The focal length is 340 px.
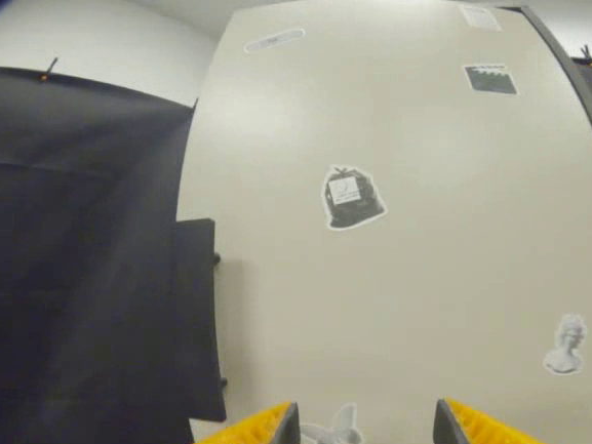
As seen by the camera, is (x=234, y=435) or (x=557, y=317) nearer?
(x=234, y=435)

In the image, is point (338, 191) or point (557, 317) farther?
point (338, 191)

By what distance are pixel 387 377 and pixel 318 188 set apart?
0.593 ft

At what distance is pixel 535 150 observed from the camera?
20.9cm

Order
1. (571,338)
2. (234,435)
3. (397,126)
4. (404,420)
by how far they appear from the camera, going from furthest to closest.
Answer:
(397,126), (404,420), (571,338), (234,435)

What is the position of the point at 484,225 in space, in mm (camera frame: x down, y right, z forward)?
(-2, 135, 213)

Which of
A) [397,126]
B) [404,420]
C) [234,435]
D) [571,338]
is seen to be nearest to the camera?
[234,435]

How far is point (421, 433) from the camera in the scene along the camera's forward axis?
0.190 meters

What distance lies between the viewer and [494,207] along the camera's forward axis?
213mm

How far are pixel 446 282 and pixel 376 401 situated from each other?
0.387 feet

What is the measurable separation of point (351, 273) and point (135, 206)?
0.910m

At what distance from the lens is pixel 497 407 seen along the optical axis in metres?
0.173

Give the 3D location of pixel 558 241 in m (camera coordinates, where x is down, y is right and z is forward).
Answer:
(0.008, 0.188, 0.186)

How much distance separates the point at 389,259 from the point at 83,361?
2.974ft

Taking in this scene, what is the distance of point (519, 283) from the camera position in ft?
0.630

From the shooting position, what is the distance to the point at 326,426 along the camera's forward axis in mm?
220

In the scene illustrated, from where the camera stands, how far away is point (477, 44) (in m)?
0.253

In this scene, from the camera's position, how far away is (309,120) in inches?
11.79

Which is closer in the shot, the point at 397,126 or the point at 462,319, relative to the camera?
the point at 462,319

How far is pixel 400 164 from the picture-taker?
0.822 ft

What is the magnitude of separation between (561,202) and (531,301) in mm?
91

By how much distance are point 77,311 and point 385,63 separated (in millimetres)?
988

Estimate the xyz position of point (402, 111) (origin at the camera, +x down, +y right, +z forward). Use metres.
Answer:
(-0.112, 0.086, 0.263)
